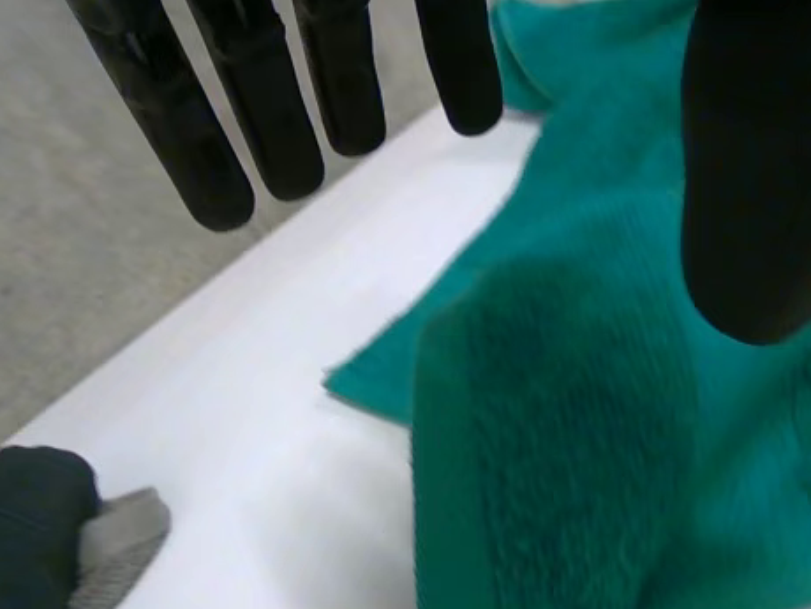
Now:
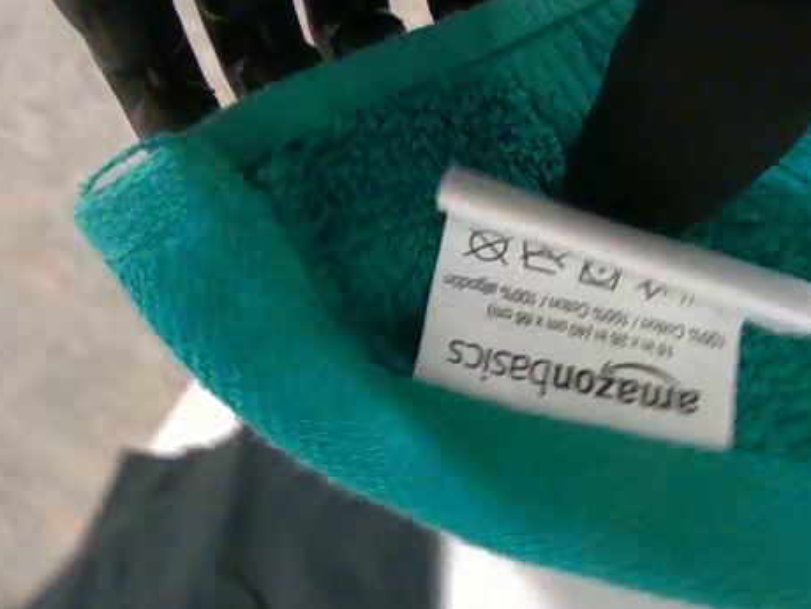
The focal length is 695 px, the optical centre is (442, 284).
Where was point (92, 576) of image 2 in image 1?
out of view
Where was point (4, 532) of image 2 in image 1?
out of view
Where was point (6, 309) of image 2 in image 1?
out of view
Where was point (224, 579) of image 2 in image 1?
out of view
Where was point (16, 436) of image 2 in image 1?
out of view
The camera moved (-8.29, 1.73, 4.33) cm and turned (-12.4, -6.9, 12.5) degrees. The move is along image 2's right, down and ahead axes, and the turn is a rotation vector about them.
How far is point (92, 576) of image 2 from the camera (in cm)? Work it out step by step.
Same point in image 1: out of view, so can't triangulate
Depth by eye ~ 34.6 cm
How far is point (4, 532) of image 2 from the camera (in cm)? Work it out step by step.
Same point in image 1: out of view, so can't triangulate
Depth by eye ~ 55.3 cm
